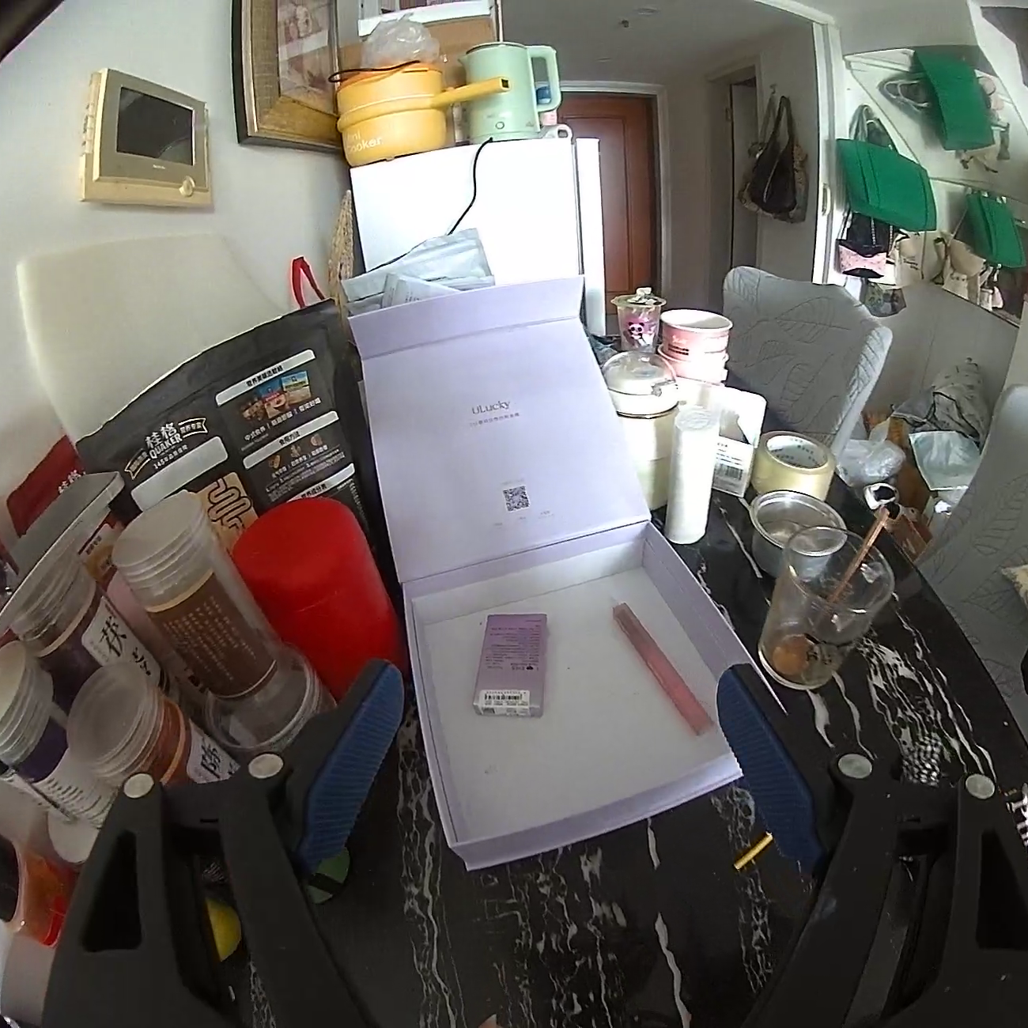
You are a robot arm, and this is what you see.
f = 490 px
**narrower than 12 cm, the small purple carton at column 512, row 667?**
yes

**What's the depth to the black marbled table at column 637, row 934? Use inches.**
8.6 in

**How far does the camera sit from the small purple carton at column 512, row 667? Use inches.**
14.3 in

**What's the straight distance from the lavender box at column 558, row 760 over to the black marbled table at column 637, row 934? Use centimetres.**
13.8 cm

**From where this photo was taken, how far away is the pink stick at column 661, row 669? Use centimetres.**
36.0 cm

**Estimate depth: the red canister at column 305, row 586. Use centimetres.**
27.0 cm

